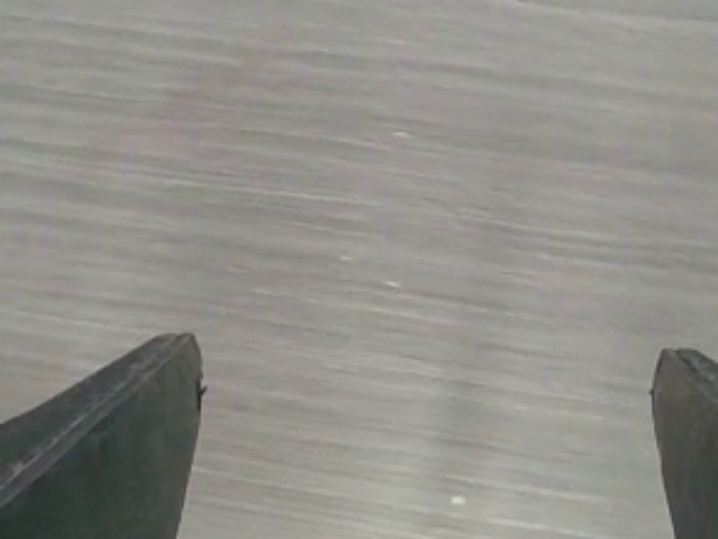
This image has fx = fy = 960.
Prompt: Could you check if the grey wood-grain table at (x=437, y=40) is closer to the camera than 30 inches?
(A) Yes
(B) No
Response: (A)

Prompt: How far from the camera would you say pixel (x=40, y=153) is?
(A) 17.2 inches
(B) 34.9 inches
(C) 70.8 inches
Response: (A)

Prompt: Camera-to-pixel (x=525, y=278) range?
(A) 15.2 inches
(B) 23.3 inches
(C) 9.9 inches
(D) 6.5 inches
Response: (A)

